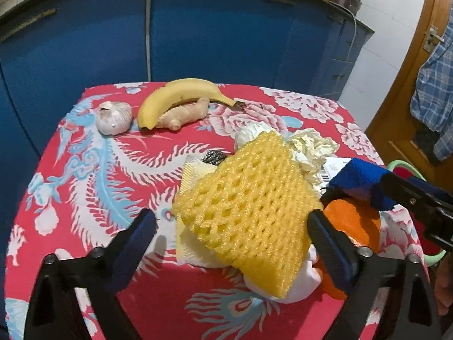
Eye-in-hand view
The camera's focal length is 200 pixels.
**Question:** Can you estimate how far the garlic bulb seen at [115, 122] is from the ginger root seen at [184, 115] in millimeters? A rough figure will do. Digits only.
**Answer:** 93

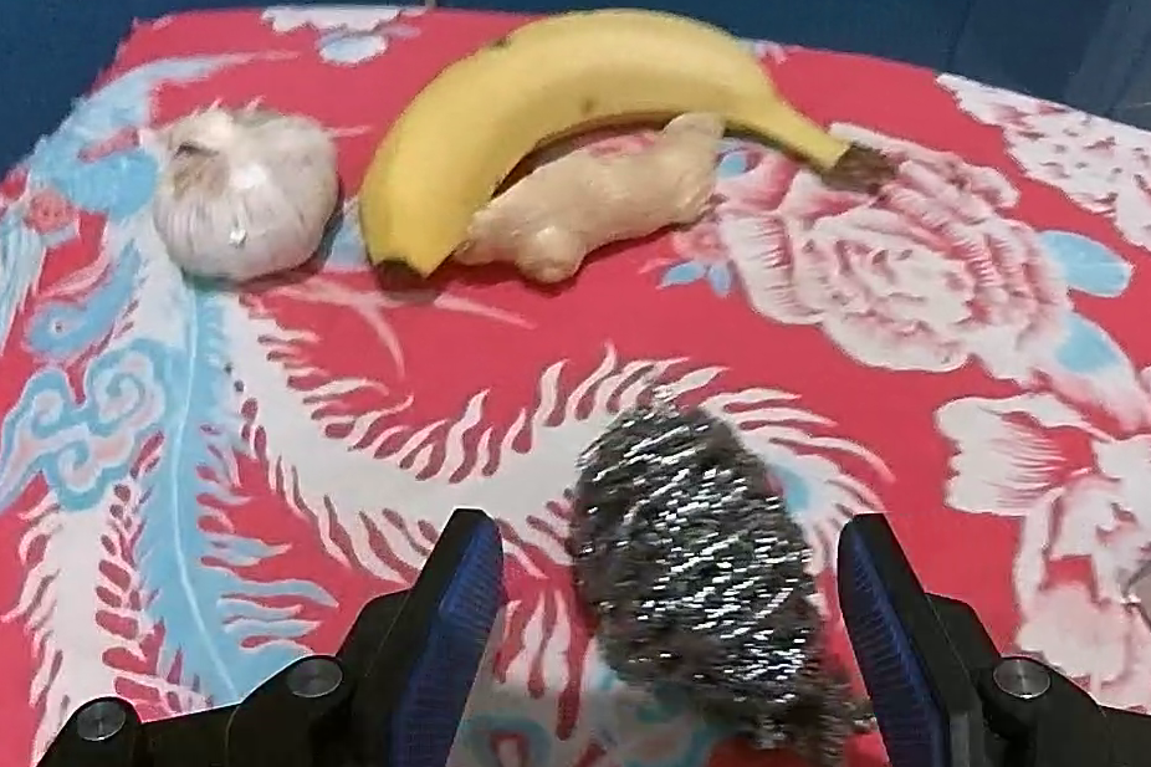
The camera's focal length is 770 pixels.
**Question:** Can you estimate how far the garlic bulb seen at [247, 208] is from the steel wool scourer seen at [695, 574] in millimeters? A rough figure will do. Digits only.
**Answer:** 139

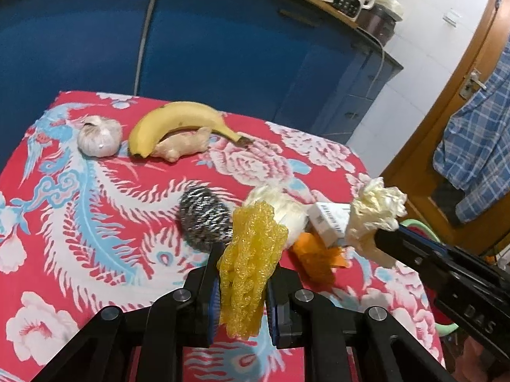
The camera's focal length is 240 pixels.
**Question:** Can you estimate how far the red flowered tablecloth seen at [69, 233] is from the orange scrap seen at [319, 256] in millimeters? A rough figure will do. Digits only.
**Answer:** 235

